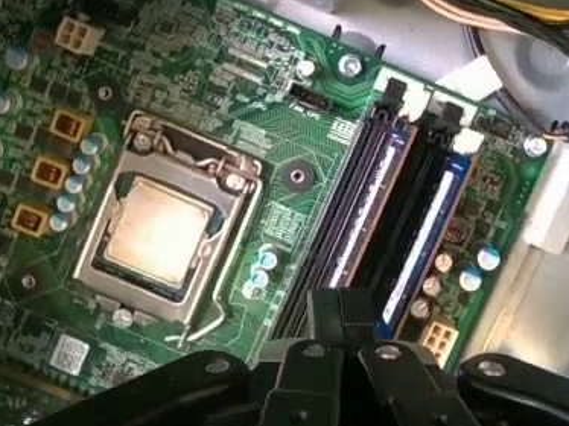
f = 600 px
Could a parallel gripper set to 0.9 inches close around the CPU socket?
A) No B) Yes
A) No
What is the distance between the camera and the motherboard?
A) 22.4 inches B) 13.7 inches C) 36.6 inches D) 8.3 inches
D) 8.3 inches
